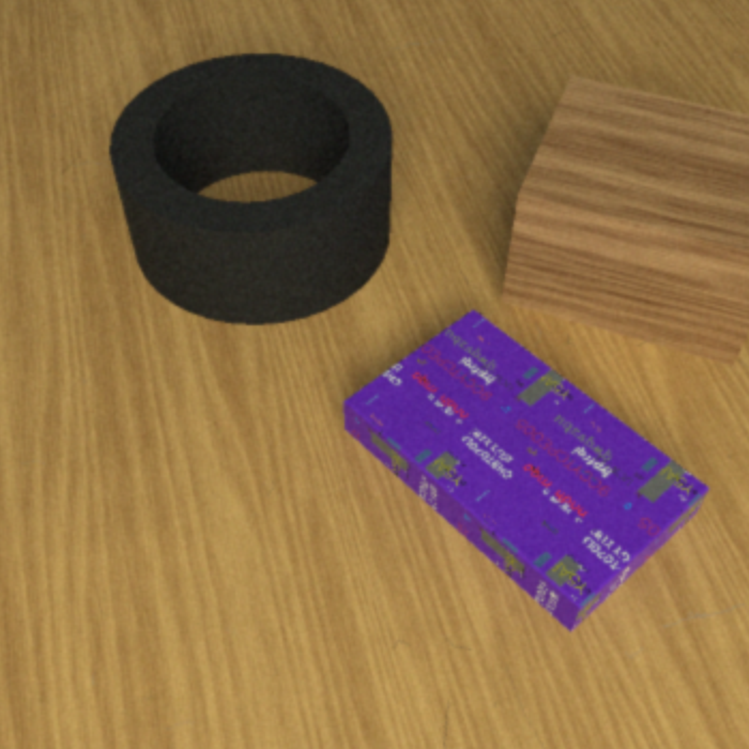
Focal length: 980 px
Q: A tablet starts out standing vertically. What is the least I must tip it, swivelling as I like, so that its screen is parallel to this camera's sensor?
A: Around 50°
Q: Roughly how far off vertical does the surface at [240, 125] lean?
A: Around 0°
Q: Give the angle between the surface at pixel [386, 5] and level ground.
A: Around 0°
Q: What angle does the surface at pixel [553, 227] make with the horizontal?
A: Around 90°
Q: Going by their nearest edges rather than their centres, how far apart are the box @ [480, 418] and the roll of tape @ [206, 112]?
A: Around 48 millimeters
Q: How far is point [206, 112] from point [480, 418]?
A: Around 180 millimeters
